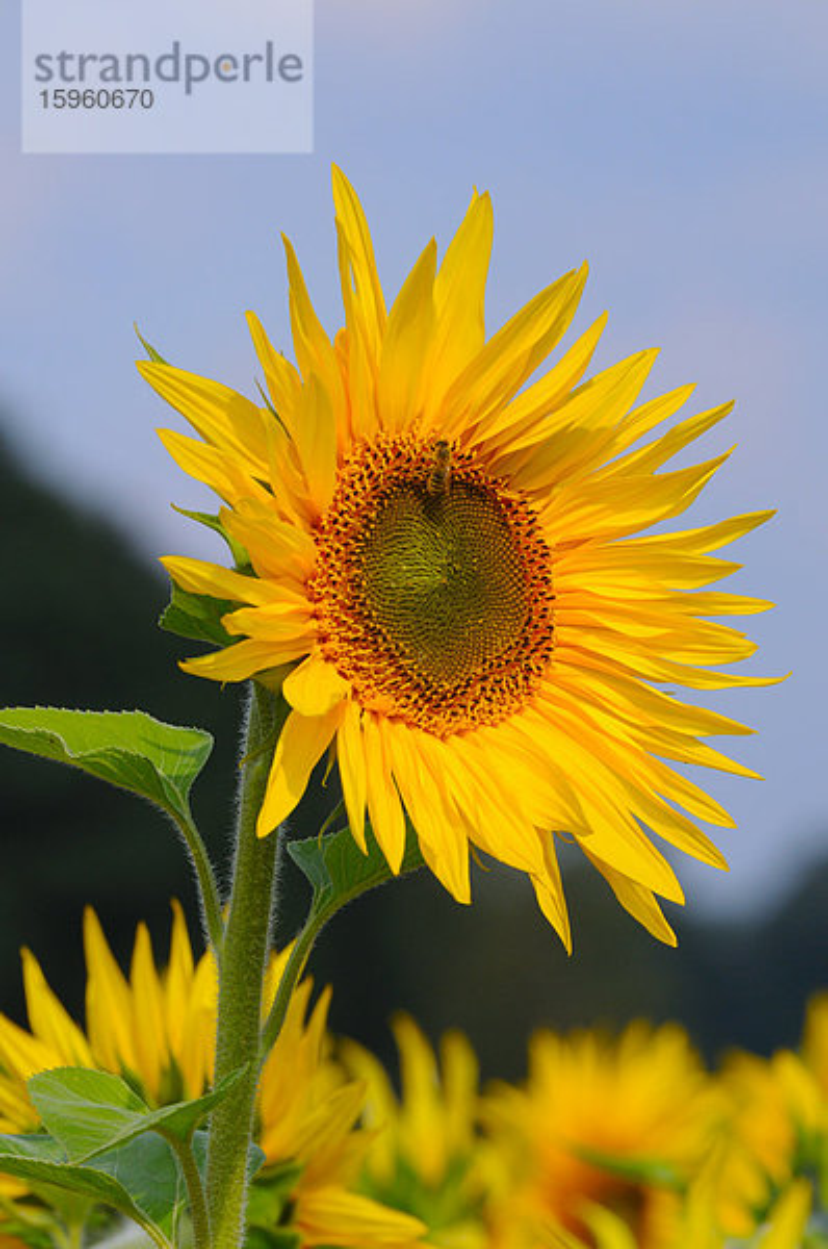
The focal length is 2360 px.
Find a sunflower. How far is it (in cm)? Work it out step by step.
Pixel: (471, 577)
Edges: (290, 246), (664, 939)
Size in pixels = sqrt((664 - 290)^2 + (939 - 246)^2) = 787 px
True size: about 25.1 cm
Distance = focal length * true size / size in pixels = 2360 * 25.1 / 787 = 75.3 cm
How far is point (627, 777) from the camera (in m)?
0.76
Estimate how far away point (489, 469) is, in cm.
78.7
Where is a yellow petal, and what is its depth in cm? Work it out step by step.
Pixel: (460, 302)
Edges: (435, 423), (481, 196)
Size in pixels = sqrt((481 - 435)^2 + (423 - 196)^2) = 232 px
True size: about 7.2 cm
Distance = focal length * true size / size in pixels = 2360 * 7.2 / 232 = 73.2 cm
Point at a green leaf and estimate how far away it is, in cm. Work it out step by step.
Pixel: (111, 1110)
Edges: (36, 1108), (209, 1112)
Size in pixels = sqrt((209 - 36)^2 + (1112 - 1108)^2) = 173 px
True size: about 5.0 cm
Distance = focal length * true size / size in pixels = 2360 * 5.0 / 173 = 68.2 cm
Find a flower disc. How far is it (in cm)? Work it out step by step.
Pixel: (433, 588)
Edges: (387, 440), (475, 725)
Size in pixels = sqrt((475 - 387)^2 + (725 - 440)^2) = 298 px
True size: about 9.8 cm
Distance = focal length * true size / size in pixels = 2360 * 9.8 / 298 = 77.6 cm
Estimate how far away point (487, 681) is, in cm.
77.4
